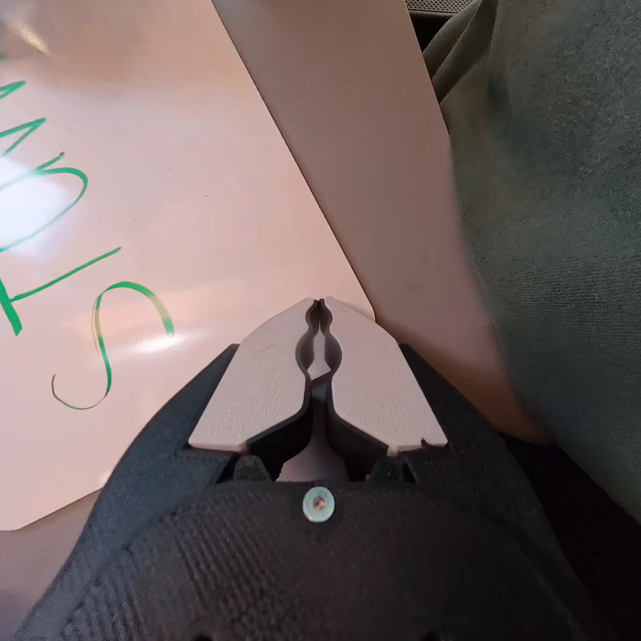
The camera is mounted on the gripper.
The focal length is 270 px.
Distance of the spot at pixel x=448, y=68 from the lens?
16.5 cm

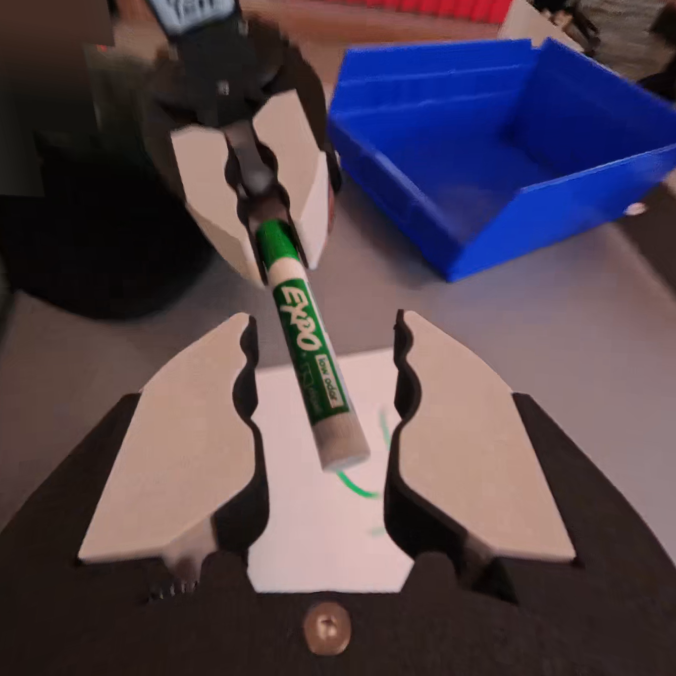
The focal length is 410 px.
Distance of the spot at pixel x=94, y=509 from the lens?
6.6 cm

